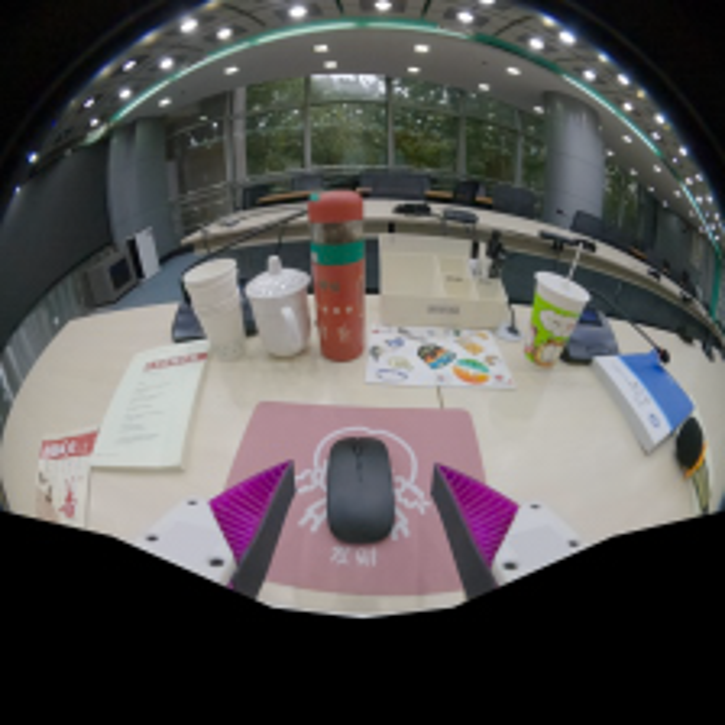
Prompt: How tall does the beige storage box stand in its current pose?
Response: ~11.4 cm.

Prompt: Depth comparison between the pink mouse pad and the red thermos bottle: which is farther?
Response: The red thermos bottle.

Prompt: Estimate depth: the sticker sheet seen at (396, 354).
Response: ~41.3 cm.

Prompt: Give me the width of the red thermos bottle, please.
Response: ~6.3 cm.

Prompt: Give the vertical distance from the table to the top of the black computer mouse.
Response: ~3.1 cm.

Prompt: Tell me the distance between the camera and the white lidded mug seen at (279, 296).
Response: ~33.4 cm.

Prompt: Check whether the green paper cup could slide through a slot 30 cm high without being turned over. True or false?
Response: True.

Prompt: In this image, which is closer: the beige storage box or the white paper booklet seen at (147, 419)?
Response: The white paper booklet.

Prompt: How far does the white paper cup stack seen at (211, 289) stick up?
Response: ~14.1 cm.

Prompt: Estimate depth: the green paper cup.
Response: ~30.2 cm.

